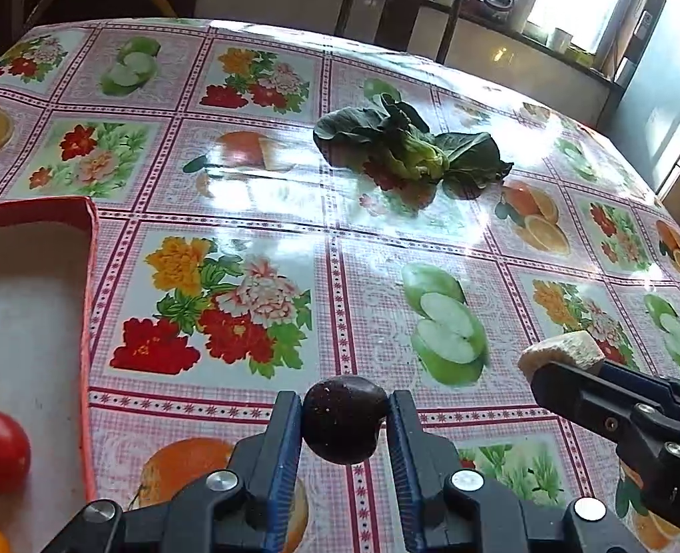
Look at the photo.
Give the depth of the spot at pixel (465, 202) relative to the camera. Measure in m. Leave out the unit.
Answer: 0.326
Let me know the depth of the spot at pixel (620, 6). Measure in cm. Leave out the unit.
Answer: 118.3
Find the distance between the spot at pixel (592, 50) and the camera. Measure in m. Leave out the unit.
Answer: 1.367
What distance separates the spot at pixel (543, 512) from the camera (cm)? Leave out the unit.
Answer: 6.8
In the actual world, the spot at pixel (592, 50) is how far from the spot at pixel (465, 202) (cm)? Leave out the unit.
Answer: 173.7
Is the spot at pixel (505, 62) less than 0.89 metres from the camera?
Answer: No
